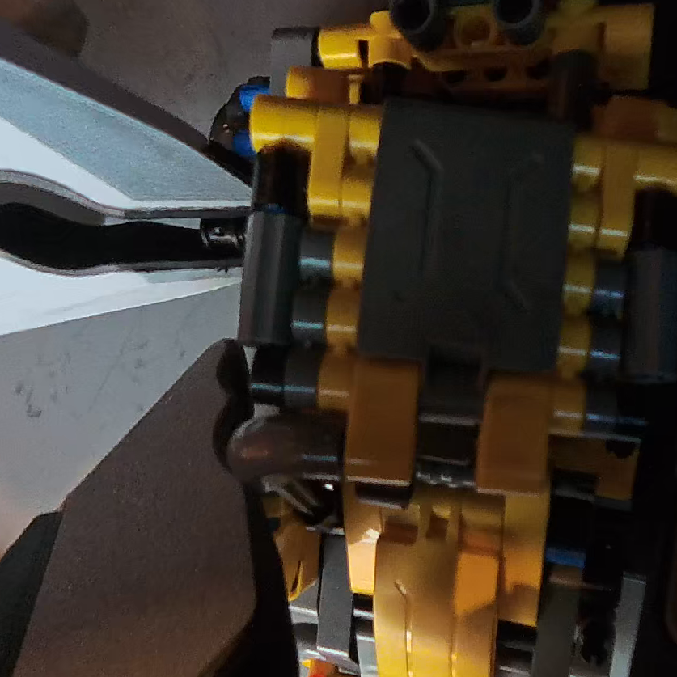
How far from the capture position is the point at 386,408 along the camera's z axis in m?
0.078

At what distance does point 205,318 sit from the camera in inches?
7.78

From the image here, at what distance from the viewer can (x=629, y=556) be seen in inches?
3.54

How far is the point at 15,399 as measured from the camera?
227 mm

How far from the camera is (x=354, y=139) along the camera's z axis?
8.6 centimetres

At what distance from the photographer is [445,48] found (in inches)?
3.81

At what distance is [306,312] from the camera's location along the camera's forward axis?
0.082 m

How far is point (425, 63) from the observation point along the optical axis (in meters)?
0.100

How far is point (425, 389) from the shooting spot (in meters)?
0.076
